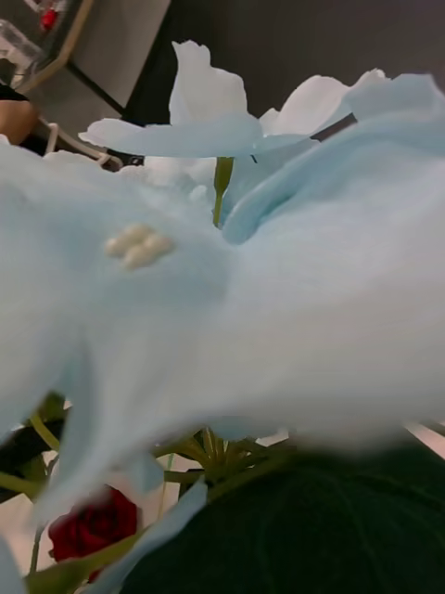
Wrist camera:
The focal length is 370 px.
Looking at the surface at <122, 74> and the surface at <100, 543>, the one further back is the surface at <122, 74>.
From where the picture was taken, the surface at <169, 490> is about 1.3ft away.
In this image, the depth of the surface at <148, 93> is roughly 8.3ft.
